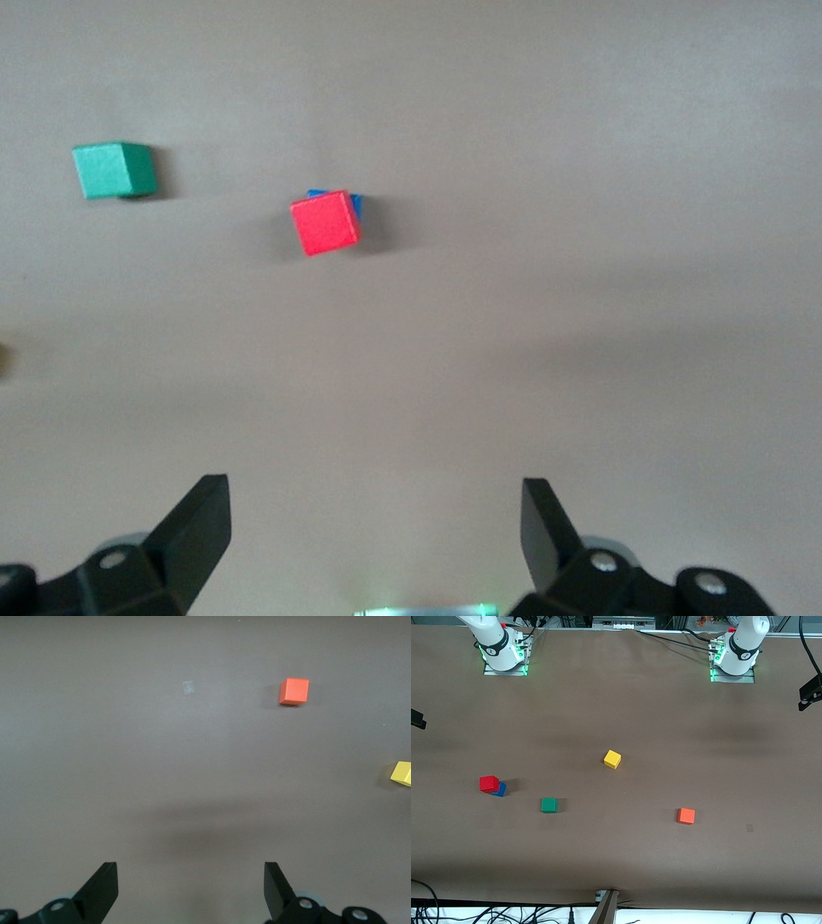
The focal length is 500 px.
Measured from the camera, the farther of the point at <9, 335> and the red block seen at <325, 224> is the point at <9, 335>.
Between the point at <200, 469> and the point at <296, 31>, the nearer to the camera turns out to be the point at <296, 31>.
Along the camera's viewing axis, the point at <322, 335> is 0.563 m out.
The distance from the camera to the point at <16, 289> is 0.550 m.
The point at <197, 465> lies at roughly 0.601 m from the camera.
